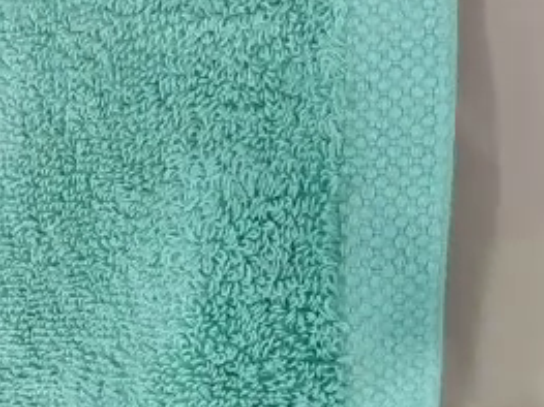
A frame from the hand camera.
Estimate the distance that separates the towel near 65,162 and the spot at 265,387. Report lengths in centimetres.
That's roughly 5.9 centimetres.
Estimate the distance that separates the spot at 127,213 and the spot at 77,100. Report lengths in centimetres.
That's roughly 2.4 centimetres.
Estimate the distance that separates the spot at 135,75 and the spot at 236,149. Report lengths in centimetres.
That's roughly 2.4 centimetres.
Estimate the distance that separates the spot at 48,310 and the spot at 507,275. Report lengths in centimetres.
That's roughly 9.2 centimetres.
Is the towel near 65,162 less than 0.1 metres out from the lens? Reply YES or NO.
NO
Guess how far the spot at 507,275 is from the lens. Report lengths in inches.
Close to 5.3 inches.
